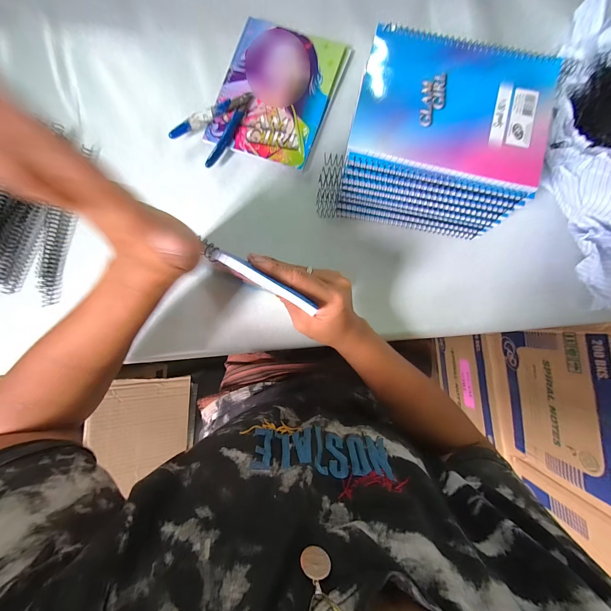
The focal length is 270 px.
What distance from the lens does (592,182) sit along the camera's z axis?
305mm

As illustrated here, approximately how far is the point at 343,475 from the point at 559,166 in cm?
42.1

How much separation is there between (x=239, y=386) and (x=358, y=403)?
0.201m

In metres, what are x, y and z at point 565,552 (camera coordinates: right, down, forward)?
(0.170, 0.161, 0.175)

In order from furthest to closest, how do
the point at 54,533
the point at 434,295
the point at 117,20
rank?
the point at 117,20
the point at 434,295
the point at 54,533

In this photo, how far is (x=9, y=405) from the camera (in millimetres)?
214

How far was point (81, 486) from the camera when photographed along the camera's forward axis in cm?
19.2

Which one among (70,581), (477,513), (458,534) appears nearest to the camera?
(70,581)

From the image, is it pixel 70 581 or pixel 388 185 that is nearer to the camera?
pixel 70 581

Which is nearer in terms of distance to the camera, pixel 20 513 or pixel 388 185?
pixel 20 513

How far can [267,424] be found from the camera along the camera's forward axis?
265 millimetres

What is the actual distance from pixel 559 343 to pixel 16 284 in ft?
2.919

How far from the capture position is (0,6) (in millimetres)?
398

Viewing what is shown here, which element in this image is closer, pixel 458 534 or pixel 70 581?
pixel 70 581

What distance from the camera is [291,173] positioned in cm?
37.1

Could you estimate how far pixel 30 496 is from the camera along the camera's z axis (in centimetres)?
17.2

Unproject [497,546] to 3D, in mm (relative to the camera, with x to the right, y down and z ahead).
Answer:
(135, 170, 189)

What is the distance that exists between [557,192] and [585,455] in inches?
17.96

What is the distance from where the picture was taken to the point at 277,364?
1.526ft

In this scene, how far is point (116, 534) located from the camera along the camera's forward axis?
0.511ft

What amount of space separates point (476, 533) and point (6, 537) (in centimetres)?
30.2

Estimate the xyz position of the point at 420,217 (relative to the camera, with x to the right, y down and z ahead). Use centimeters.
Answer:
(14.7, -11.2, 34.3)

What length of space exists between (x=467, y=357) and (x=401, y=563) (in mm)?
752
